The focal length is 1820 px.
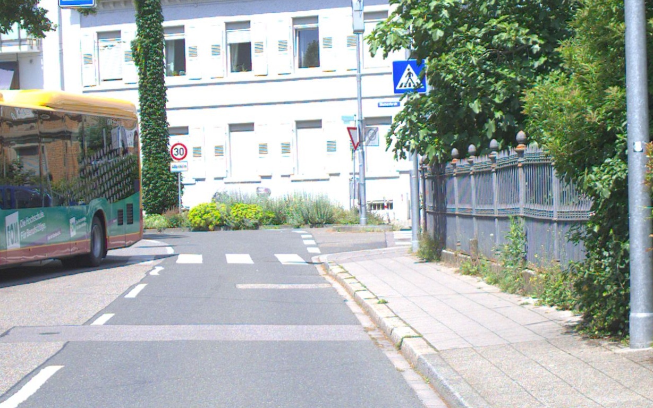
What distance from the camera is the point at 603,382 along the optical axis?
40.3ft

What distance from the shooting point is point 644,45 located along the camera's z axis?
536 inches

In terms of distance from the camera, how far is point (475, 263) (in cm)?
2638

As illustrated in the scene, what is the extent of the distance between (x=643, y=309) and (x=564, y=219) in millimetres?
4532

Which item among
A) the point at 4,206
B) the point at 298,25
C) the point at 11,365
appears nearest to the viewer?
the point at 11,365

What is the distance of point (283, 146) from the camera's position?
64.1 meters

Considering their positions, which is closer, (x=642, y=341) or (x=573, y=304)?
(x=642, y=341)

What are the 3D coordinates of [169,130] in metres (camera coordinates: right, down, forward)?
(-5.19, -2.42, 60.15)

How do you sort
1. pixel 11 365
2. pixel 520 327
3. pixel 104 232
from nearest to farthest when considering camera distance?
pixel 11 365 → pixel 520 327 → pixel 104 232

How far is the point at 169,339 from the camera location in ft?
57.7

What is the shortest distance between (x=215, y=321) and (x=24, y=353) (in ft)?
12.3

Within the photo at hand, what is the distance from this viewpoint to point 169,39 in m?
60.1

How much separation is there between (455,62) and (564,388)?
1529 cm

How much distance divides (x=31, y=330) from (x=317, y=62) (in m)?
45.6

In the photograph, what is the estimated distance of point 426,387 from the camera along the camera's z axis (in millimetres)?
13746

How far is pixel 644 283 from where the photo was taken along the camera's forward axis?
1422cm

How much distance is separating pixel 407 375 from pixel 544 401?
2.74 m

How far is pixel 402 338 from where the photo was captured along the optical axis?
58.8 ft

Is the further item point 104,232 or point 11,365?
point 104,232

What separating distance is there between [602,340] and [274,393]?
3.10 m

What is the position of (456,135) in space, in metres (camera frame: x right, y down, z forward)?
(2.02, -1.05, 28.35)

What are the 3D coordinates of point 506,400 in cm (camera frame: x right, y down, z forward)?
(117, 127, 1188)

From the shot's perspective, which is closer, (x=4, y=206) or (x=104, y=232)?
(x=4, y=206)
